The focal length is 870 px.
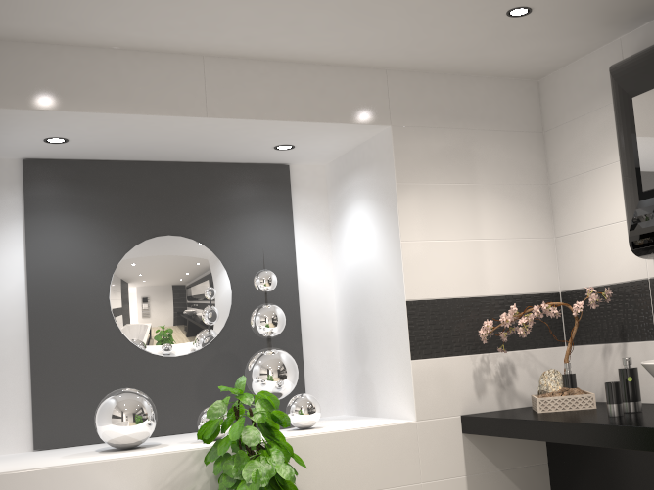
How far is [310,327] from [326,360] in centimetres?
20

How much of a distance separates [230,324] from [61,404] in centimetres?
91

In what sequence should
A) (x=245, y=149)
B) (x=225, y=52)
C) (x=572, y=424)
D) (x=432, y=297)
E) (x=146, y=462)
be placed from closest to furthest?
(x=572, y=424) < (x=146, y=462) < (x=225, y=52) < (x=432, y=297) < (x=245, y=149)

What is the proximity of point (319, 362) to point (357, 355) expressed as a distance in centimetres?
28

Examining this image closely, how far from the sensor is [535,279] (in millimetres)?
4335

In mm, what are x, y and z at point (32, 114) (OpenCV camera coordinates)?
(-1187, -526, 3607)

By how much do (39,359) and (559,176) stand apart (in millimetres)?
2701

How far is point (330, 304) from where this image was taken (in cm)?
481

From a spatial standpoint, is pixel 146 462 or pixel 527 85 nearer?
pixel 146 462

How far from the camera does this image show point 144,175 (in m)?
4.50

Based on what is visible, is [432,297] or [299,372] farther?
[299,372]

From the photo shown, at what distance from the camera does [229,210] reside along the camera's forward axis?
183 inches

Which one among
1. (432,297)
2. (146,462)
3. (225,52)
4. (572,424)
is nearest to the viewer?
(572,424)

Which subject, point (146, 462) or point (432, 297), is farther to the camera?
point (432, 297)

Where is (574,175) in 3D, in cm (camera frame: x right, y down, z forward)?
(123, -35, 427)

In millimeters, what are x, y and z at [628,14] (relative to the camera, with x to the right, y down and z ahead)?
(1291, -992, 3662)

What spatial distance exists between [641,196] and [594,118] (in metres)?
0.76

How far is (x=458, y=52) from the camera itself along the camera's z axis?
158 inches

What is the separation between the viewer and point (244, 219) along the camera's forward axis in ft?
15.3

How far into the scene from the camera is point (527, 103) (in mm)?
4477

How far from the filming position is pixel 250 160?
15.4 ft

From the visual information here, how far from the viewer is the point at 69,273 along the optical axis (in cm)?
430

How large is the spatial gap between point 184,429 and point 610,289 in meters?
2.21
